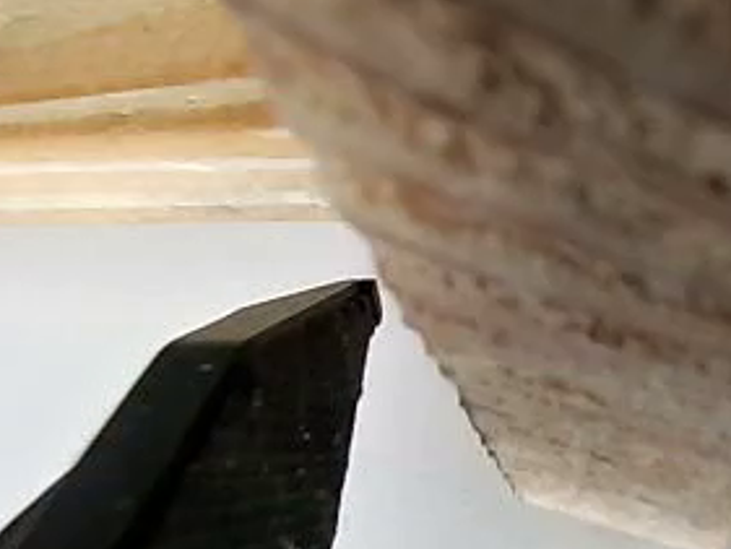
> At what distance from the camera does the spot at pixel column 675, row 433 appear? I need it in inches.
It's about 3.0 in away.
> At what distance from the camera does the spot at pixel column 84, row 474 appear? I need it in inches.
It's about 2.6 in away.
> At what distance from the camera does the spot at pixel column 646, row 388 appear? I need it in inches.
It's about 2.8 in away.
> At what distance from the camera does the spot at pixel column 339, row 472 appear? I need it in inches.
It's about 3.5 in away.
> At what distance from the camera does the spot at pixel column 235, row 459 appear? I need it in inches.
It's about 2.7 in away.
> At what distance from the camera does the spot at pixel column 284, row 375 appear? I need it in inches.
It's about 3.0 in away.
